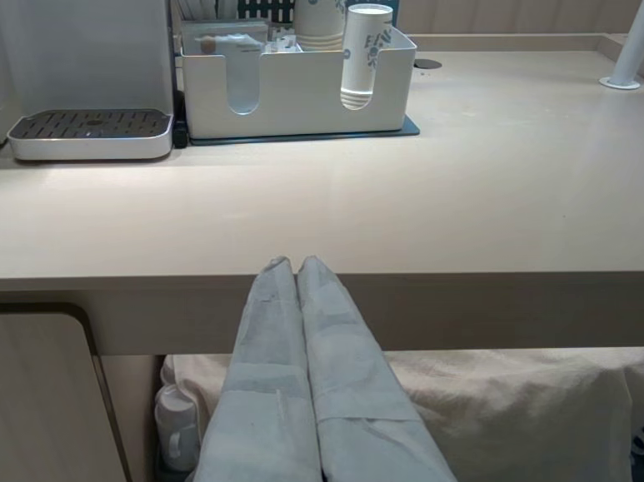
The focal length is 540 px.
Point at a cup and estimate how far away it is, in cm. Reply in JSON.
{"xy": [309, 27], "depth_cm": 67.9}
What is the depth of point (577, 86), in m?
0.848
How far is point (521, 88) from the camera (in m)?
0.844
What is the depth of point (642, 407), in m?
0.790
